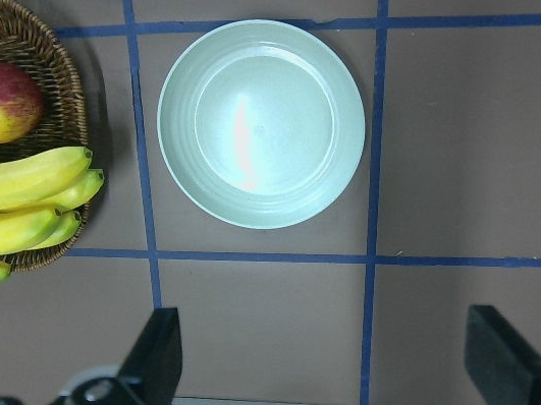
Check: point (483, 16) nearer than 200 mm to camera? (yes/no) no
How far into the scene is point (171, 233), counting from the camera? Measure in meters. Its depth is about 0.524 m.
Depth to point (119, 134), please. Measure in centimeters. It's about 49.8 cm away.
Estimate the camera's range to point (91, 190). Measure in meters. About 0.459 m.
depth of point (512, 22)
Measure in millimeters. Depth: 419 mm.
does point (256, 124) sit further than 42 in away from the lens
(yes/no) no
